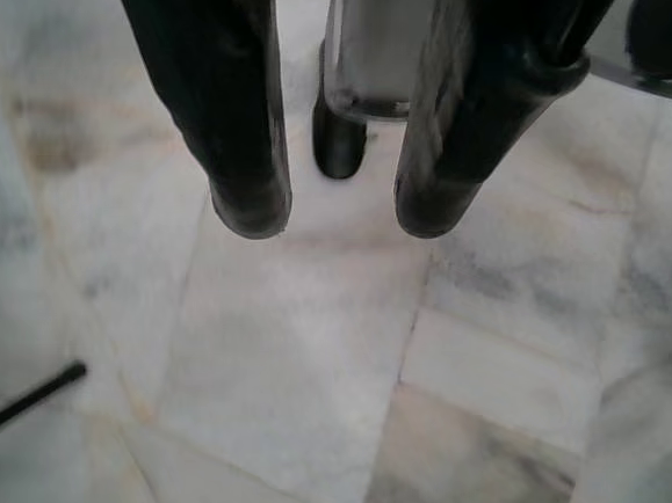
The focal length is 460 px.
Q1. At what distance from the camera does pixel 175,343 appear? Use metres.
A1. 0.617 metres

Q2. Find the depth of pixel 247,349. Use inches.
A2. 24.3 inches

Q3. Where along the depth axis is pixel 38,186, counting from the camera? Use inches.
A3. 24.0 inches

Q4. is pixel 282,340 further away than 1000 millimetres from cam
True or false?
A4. false

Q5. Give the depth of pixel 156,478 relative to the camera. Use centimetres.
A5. 62.7 centimetres

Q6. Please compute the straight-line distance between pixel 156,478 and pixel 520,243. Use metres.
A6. 0.590 metres

